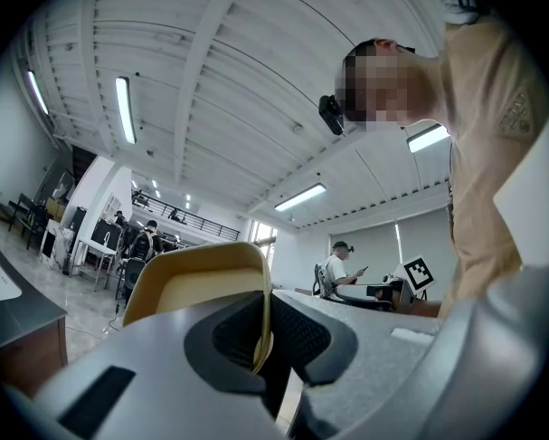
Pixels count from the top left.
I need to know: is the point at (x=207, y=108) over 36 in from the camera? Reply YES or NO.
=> YES
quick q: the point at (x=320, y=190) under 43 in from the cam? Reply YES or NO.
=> NO
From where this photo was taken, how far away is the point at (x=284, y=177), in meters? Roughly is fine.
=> Somewhere near 2.52 m.
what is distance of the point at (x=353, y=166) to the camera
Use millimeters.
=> It's roughly 1972 mm from the lens.
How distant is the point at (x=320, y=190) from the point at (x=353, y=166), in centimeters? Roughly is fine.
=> ~68 cm
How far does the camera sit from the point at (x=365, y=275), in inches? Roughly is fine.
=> Roughly 106 in.
